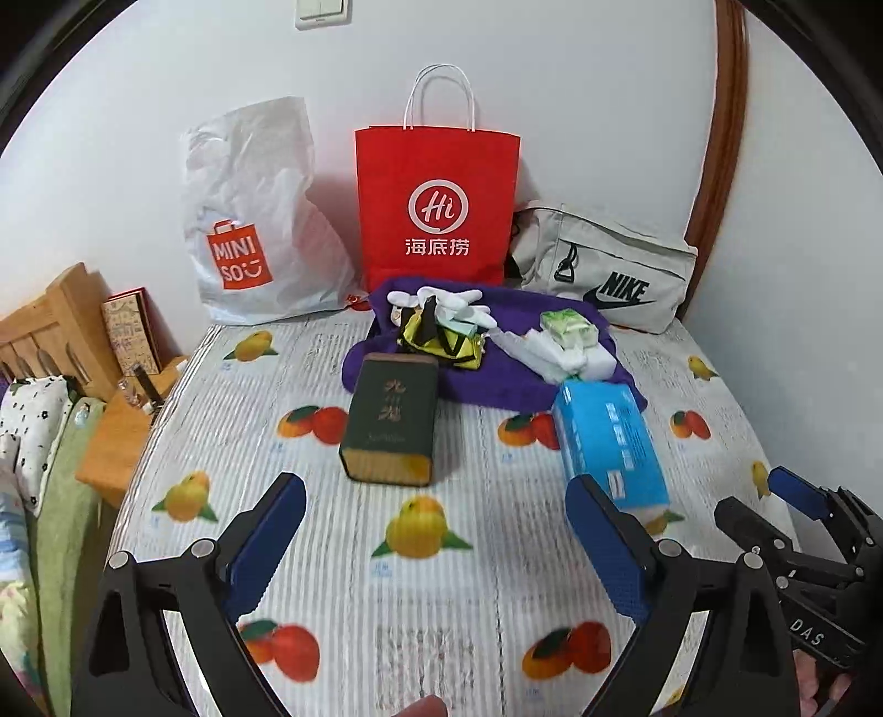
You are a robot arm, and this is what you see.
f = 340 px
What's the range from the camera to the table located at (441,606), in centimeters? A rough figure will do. Approx. 23 centimeters
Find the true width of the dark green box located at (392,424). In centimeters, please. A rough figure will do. Approx. 8 centimeters
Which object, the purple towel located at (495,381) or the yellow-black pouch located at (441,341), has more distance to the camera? The yellow-black pouch
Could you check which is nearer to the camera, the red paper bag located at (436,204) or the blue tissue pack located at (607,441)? The blue tissue pack
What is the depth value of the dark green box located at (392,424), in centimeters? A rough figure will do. Approx. 29 centimeters
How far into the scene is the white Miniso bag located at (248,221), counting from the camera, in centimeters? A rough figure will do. Approx. 33 centimeters
